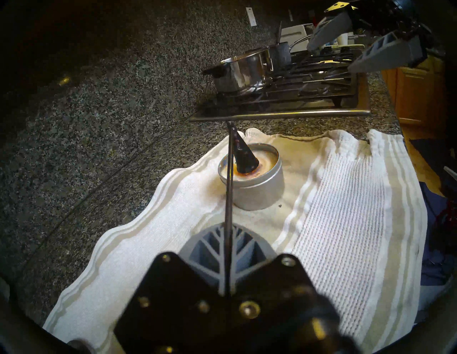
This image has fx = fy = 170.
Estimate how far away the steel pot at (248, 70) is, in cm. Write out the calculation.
Real size ≈ 18.0 cm
Edge pixels: (214, 83), (271, 63)
Size in the image = √((271 - 214)² + (83 - 63)²) = 60 px
Distance from the camera = focal length · real size / size in the image = 170 · 18.0 / 60 = 51.0 cm
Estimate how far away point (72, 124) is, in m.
0.361
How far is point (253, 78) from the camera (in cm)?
49.1
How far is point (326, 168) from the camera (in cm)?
22.6
